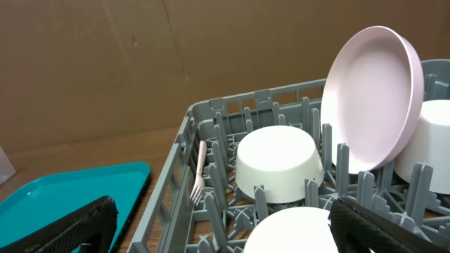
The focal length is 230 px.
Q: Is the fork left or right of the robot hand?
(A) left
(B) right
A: A
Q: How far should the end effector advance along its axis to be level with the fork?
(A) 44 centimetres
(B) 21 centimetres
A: B
